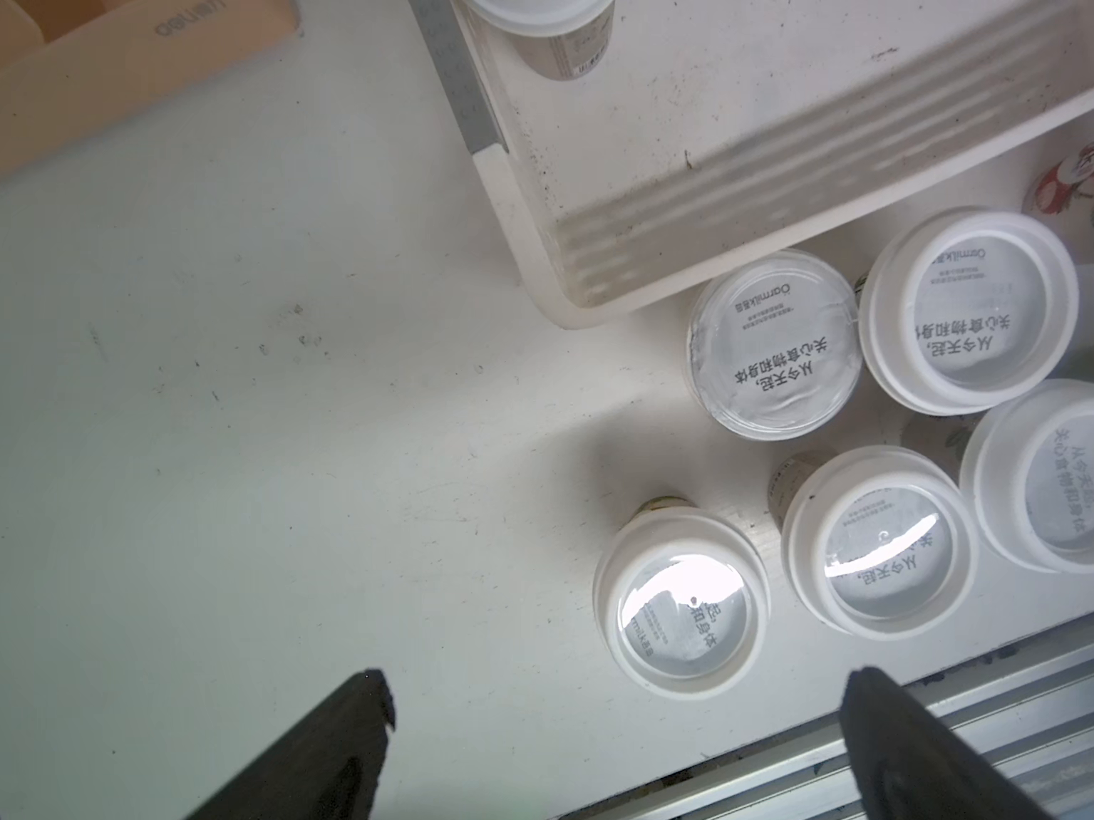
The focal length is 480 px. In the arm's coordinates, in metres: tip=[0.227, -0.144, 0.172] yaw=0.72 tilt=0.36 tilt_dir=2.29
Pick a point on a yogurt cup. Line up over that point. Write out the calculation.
Yogurt cup: pixel (681, 585)
Going straight down, the gripper lands at: (620, 527)
Error right in the image ≈ 0.023 m
Error up in the image ≈ -0.018 m
Image right, in the arm's axes = (cos(yaw), sin(yaw)) = (cos(0.72), sin(0.72)) = (0.752, 0.659)
Image up, in the arm's axes = (-sin(yaw), cos(yaw)) = (-0.659, 0.752)
Move = error right * image right + error up * image up = 0.023 * (0.752, 0.659) + (-0.018) * (-0.659, 0.752) = (0.029, 0.002) m
Target = tip + move = (0.227, -0.144) + (0.029, 0.002) = (0.256, -0.142) m
Length of the move = sqrt(0.029^2 + 0.002^2) = 0.029 m
Lined up already (within 0.02 m)? 0.029 >= 0.02, so no
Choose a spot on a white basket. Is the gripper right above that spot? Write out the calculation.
White basket: pixel (757, 120)
Going straight down, the gripper lands at: (620, 527)
Error right in the image ≈ 0.068 m
Error up in the image ≈ 0.172 m
Image right, in the arm's axes = (cos(yaw), sin(yaw)) = (cos(0.72), sin(0.72)) = (0.752, 0.659)
Image up, in the arm's axes = (-sin(yaw), cos(yaw)) = (-0.659, 0.752)
Move = error right * image right + error up * image up = 0.068 * (0.752, 0.659) + 0.172 * (-0.659, 0.752) = (-0.062, 0.174) m
Target = tip + move = (0.227, -0.144) + (-0.062, 0.174) = (0.165, 0.030) m
Length of the move = sqrt((-0.062)^2 + 0.174^2) = 0.185 m
Lined up (within 0.02 m)? 0.185 >= 0.02, so no
